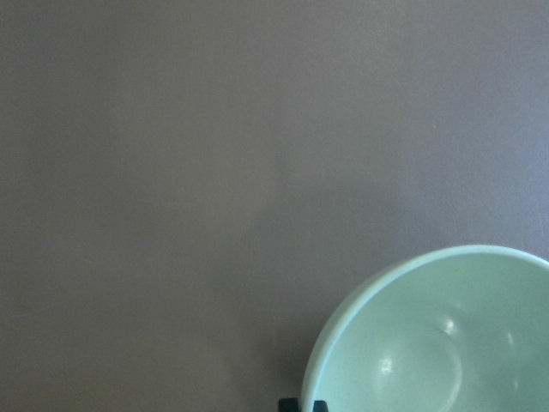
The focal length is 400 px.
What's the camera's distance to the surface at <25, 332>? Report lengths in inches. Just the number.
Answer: 7.6
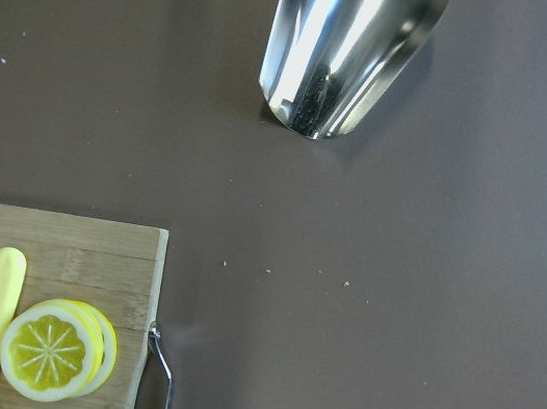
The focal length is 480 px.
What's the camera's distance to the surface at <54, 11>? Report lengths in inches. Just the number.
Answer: 13.4
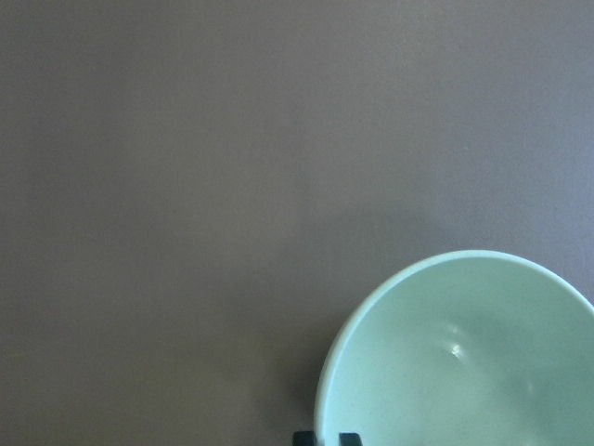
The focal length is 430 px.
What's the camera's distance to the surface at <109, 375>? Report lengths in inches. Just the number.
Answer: 7.8
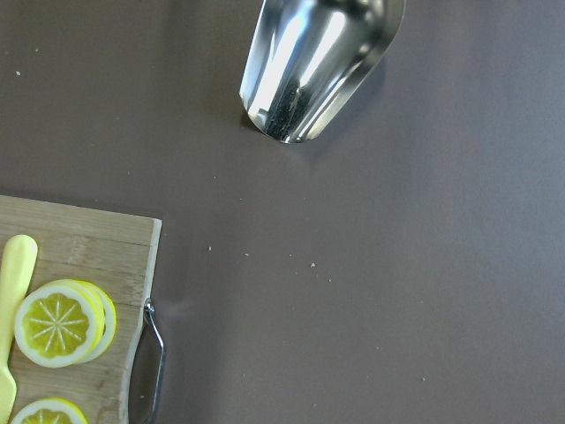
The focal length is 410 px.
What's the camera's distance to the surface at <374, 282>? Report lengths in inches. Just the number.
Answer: 12.6
